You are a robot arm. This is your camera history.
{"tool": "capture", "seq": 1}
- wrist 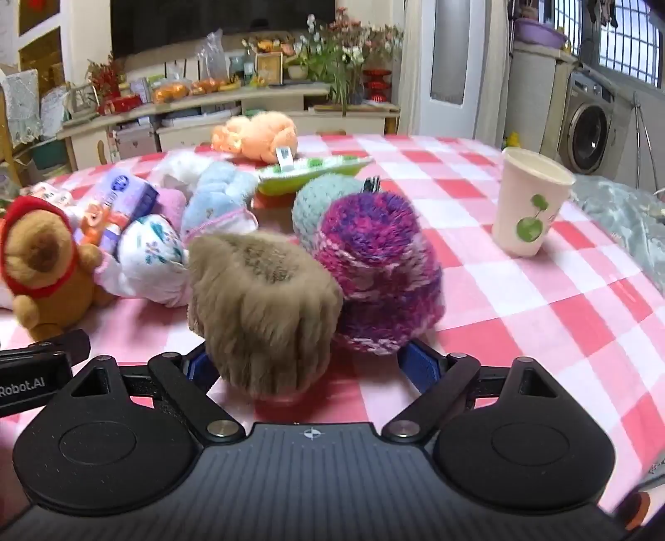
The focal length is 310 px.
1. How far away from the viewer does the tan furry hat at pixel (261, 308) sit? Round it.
10 cm
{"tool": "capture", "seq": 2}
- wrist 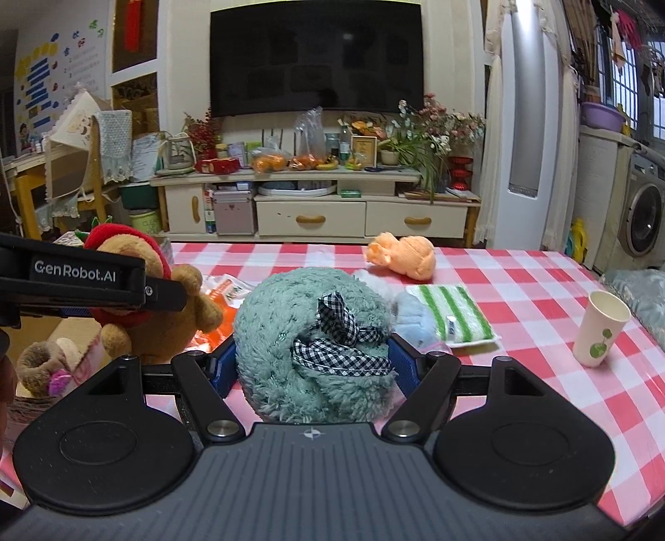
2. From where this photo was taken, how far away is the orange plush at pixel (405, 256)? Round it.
44 cm
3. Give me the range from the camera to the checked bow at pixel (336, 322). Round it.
11 cm
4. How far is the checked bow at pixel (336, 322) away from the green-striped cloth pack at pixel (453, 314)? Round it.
27 cm
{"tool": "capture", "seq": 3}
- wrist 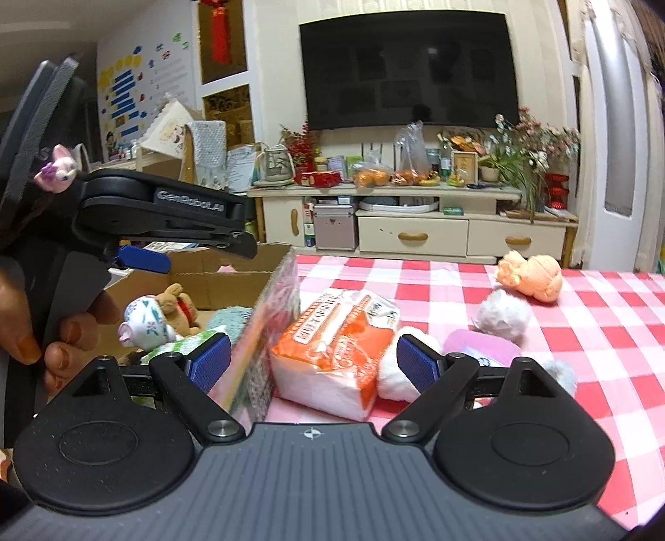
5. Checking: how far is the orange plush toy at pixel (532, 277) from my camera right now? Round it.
35 cm
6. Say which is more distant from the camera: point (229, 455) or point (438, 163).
point (438, 163)
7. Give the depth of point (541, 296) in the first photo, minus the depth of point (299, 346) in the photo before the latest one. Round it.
8 cm
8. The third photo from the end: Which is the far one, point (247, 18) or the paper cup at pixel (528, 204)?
point (247, 18)
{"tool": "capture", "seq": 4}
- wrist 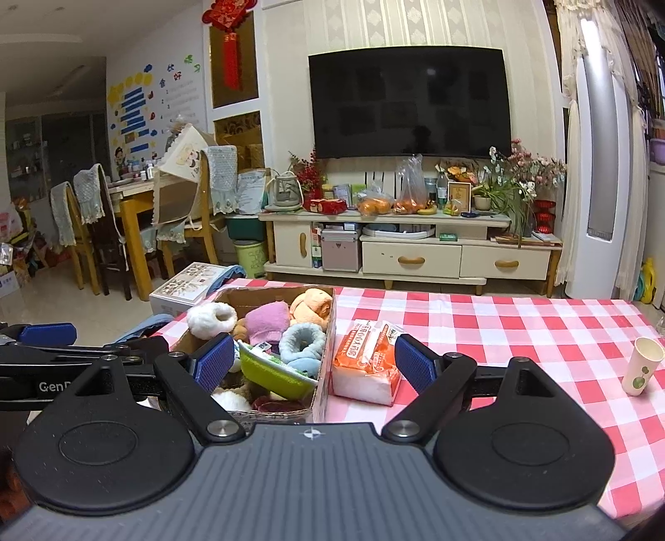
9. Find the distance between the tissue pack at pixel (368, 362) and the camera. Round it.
37 cm
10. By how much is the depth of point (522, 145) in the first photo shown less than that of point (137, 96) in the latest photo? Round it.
65 cm
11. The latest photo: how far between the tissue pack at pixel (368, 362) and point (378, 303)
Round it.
28 cm
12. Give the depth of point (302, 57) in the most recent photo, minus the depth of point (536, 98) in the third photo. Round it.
45 cm
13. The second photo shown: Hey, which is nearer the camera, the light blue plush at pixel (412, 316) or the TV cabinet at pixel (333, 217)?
the light blue plush
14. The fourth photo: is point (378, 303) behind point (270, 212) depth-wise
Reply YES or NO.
NO
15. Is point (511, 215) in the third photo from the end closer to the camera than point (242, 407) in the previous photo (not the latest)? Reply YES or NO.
NO
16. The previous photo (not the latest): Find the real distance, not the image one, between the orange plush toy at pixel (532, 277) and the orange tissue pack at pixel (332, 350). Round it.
30 cm
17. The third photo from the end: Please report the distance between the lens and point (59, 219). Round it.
132 cm
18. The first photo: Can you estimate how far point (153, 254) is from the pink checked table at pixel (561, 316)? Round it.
26 cm
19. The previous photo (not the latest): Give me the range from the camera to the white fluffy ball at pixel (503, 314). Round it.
28 cm
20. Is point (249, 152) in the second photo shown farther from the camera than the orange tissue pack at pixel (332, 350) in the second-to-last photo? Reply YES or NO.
YES
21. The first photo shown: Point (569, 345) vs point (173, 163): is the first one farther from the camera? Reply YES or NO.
NO
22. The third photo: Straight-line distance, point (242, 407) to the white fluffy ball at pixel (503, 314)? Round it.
26 cm
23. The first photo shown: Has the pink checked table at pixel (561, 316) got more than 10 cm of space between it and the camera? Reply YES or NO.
YES
